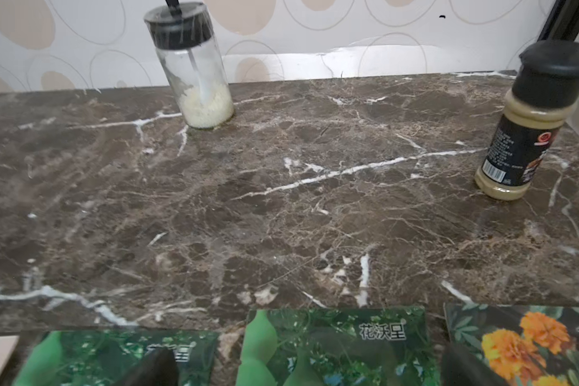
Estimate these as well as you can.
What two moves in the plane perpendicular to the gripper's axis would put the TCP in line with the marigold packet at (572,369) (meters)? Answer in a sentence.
It's 0.147 m to the right and 0.061 m down in the gripper's frame.
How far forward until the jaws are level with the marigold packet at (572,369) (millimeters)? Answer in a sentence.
The approach-axis offset between the TCP and the marigold packet at (572,369) is 39 mm.
